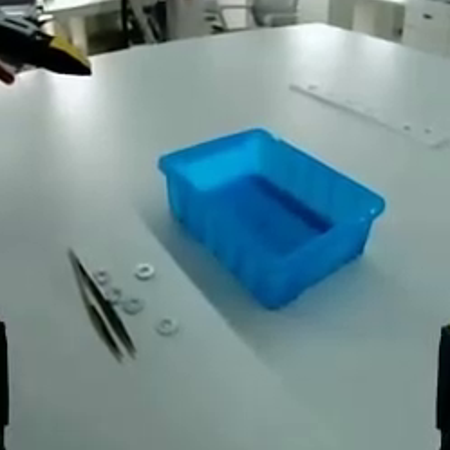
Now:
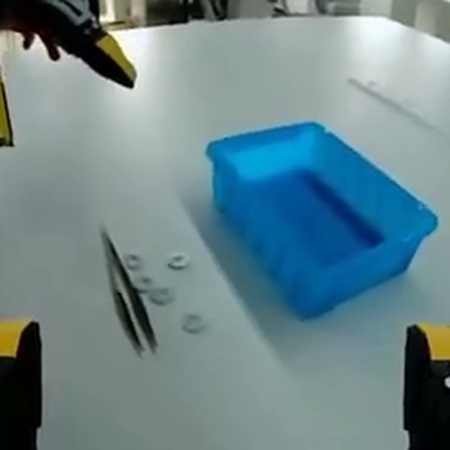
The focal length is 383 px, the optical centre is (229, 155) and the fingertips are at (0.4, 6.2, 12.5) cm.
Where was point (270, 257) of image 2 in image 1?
[230, 258]
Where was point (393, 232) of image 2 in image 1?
[343, 219]
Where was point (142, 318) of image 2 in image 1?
[117, 327]
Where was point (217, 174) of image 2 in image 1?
[172, 186]
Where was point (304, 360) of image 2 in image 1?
[274, 350]
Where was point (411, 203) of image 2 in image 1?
[360, 192]
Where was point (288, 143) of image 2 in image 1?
[236, 151]
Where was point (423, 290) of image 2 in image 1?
[381, 270]
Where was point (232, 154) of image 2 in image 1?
[184, 166]
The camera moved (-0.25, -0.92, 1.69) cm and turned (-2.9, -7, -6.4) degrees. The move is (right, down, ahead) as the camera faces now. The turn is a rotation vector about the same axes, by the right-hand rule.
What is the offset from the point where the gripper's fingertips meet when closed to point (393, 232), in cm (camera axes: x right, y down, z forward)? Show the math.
Same point in image 1: (343, 219)
Lens distortion: too large to triangulate
Depth by eye ≈ 29.0 cm
Right of the camera ≈ 13.4 cm
Down from the camera ≈ 6.3 cm
From the fingertips = (right, down, depth) − fingertips = (13.4, 6.3, 29.0) − (0.4, 6.2, 12.5) = (13.0, 0.1, 16.5) cm
Between the fingers? no
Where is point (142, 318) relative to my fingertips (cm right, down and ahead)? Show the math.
Same point in image 1: (117, 327)
Lens distortion: too large to triangulate
Depth by eye ≈ 23.5 cm
Right of the camera ≈ -5.8 cm
Down from the camera ≈ 10.9 cm
From the fingertips = (right, down, depth) − fingertips = (-5.8, 10.9, 23.5) − (0.4, 6.2, 12.5) = (-6.2, 4.7, 11.0) cm
Between the fingers? no
